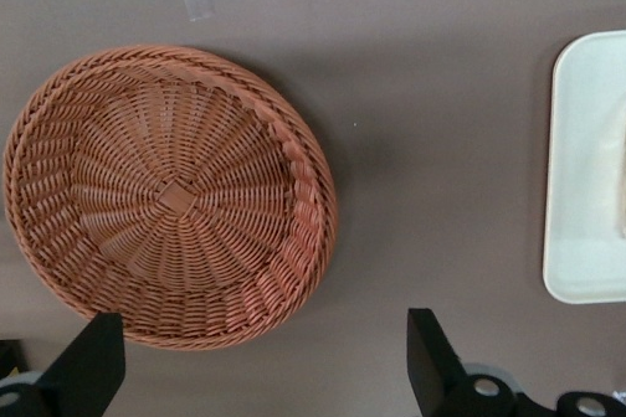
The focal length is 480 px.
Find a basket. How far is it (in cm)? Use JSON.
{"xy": [172, 195], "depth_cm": 47.1}
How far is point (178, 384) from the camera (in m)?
0.558
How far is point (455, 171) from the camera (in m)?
0.457
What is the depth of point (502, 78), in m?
0.427
